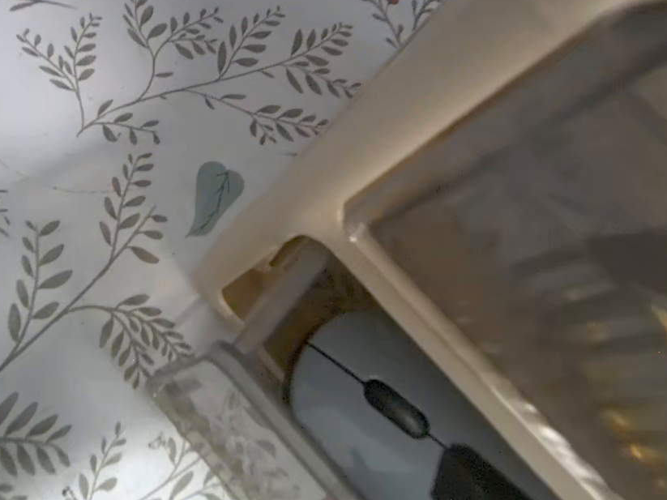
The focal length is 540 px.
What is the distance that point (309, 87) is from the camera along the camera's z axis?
238 mm

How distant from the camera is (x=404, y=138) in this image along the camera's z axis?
0.320ft

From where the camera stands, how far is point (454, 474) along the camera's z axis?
0.346 ft

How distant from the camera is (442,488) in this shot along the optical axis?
11.0cm

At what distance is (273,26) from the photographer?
0.238 m

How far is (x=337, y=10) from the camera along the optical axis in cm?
26.0

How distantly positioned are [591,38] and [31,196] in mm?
158

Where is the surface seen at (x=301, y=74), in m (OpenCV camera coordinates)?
(-0.014, -0.072, 0.238)

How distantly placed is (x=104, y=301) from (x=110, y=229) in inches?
0.92

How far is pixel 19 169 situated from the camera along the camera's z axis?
0.164m

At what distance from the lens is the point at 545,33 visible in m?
0.079

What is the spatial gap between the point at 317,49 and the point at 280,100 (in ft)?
0.115

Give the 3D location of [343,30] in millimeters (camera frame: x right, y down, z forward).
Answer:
(4, -97, 259)

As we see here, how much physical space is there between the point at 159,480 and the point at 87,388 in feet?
0.108

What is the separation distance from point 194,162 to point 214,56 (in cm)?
4.8

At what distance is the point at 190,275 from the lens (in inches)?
7.40

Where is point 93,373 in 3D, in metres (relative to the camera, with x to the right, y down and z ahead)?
(-0.074, 0.037, 0.163)

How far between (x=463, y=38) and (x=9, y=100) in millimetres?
156
